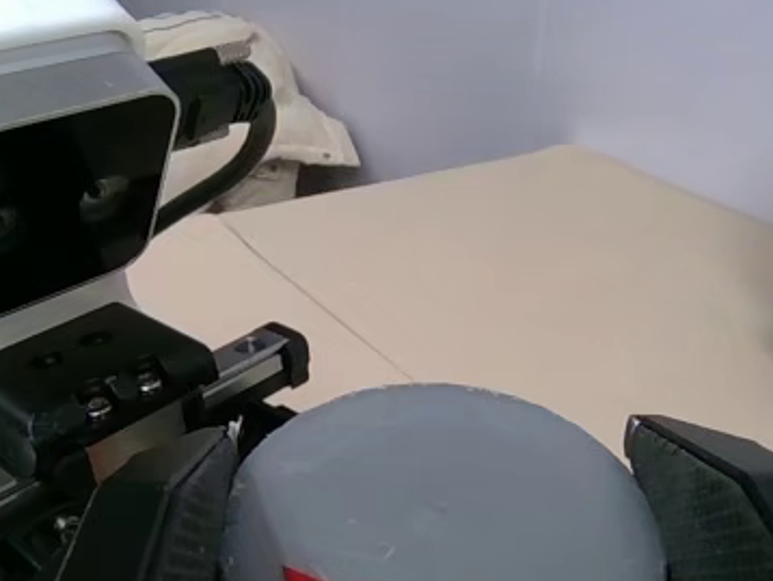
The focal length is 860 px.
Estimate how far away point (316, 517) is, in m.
0.093
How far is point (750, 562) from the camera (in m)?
0.072
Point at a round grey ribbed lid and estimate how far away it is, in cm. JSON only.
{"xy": [460, 504], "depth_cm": 9.3}
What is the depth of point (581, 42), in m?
0.868
